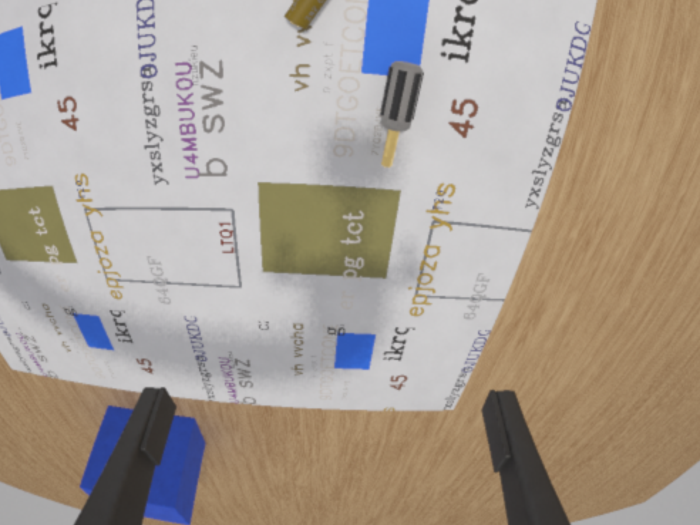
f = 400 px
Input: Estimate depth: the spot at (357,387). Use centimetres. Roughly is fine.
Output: 56 cm.
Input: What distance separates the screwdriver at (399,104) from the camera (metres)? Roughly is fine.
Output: 0.30 m.
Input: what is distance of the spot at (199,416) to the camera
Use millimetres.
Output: 1770 mm.
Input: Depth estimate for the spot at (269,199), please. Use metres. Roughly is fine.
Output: 0.38 m.
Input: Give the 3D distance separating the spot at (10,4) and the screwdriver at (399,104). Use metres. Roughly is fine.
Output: 0.39 m.
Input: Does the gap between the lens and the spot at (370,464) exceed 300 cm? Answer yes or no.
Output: No.
